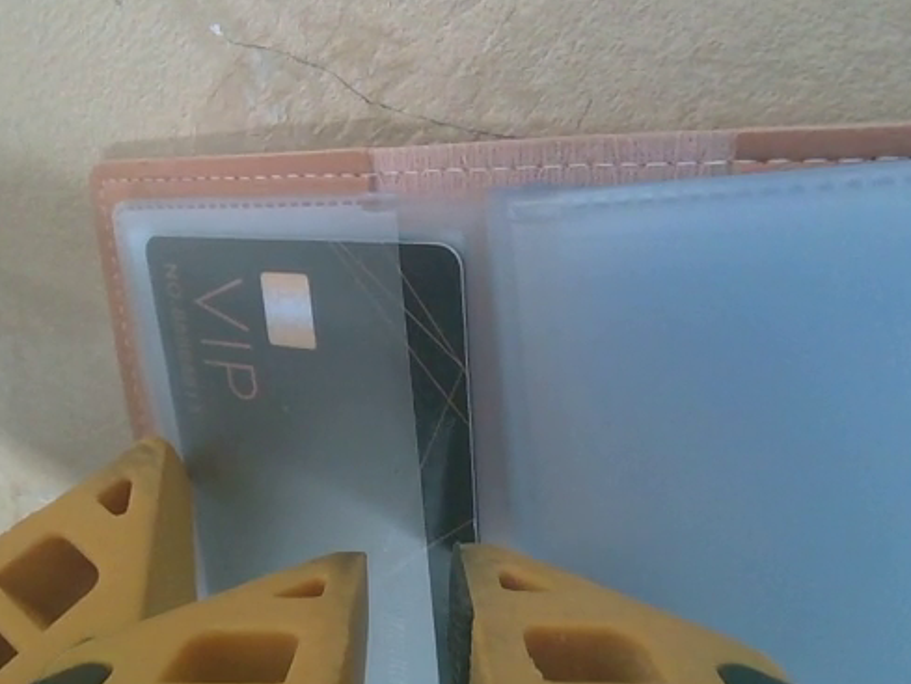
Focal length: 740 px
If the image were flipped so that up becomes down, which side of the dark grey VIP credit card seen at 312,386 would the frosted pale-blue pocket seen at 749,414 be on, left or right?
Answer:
right
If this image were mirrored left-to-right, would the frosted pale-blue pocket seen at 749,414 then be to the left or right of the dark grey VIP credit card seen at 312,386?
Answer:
left
